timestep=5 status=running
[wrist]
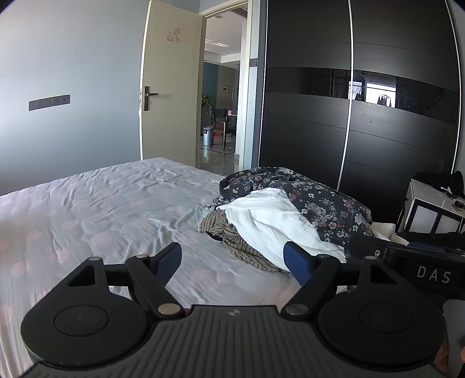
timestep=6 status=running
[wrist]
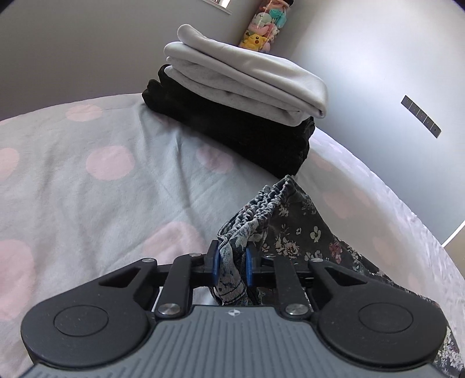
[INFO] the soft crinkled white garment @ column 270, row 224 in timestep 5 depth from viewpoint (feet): 1.7
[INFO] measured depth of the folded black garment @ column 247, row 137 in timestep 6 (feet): 1.2
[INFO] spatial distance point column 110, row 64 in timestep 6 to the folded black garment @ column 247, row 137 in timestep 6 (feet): 3.6
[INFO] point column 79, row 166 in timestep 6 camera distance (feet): 0.7
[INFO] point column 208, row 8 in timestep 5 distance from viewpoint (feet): 6.2
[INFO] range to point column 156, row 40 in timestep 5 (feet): 5.6
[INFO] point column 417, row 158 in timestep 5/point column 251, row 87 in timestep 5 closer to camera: point column 417, row 158 in timestep 5
